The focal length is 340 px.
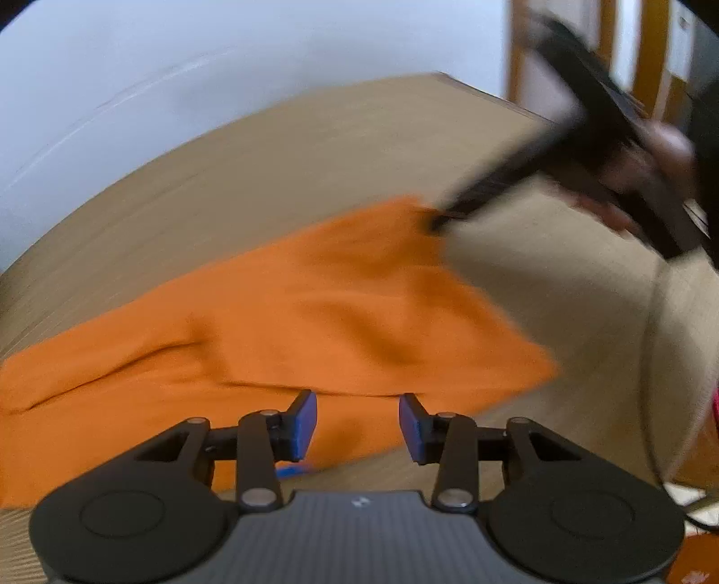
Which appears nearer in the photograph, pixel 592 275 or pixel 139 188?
pixel 592 275

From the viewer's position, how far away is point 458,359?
0.227 meters

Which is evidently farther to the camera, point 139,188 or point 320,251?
point 139,188

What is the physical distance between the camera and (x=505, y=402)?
21.1 cm

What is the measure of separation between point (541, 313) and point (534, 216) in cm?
13.2

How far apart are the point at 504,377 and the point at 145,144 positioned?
0.662m

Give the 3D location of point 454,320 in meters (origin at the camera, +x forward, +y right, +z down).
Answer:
(0.245, 0.076, 0.005)

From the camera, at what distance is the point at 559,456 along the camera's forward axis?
7.2cm

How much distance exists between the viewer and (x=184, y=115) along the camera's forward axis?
47.9 centimetres

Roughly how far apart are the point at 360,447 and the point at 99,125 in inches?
25.80

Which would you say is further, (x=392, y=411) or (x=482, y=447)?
(x=392, y=411)

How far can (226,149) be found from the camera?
1.587 ft

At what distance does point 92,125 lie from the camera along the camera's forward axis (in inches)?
15.61

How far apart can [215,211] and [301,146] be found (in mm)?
165

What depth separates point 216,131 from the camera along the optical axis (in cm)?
54.1

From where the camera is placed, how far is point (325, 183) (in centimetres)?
38.0

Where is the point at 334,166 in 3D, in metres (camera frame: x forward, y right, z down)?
(0.400, -0.023, -0.186)

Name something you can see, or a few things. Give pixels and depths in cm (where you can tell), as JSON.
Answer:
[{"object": "orange garment", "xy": [287, 324]}, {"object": "wooden table", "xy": [314, 148], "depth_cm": 43.6}]
